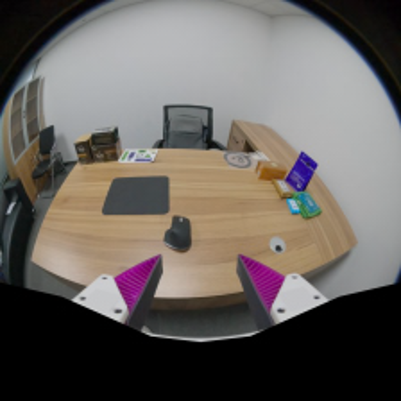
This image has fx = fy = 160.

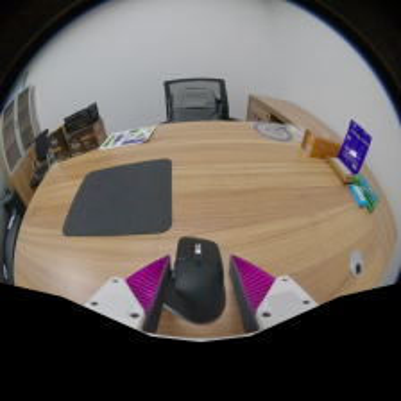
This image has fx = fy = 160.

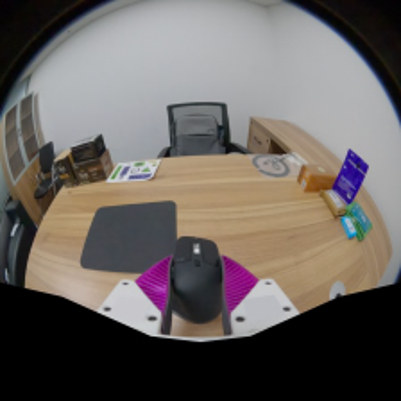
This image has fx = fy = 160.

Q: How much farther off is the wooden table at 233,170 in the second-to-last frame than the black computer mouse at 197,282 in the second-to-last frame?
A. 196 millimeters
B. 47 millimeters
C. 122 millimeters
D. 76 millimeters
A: A
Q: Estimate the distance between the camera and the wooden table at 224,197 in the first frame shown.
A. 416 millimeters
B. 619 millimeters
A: B
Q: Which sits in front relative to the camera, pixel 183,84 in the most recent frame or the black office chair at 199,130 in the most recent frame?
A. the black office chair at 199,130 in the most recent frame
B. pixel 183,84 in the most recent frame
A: A
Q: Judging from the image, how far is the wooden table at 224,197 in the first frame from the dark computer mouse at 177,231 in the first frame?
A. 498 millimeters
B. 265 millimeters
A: B
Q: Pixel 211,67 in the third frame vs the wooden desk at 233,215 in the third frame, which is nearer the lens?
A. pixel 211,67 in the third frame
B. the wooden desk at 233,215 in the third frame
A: B
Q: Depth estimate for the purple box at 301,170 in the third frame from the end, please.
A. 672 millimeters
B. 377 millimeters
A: A
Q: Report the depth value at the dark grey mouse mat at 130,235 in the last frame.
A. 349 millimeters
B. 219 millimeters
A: A
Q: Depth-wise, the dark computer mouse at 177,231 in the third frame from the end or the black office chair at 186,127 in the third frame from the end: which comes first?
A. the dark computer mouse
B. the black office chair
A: A
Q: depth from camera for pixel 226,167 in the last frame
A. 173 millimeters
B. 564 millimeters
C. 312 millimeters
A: B
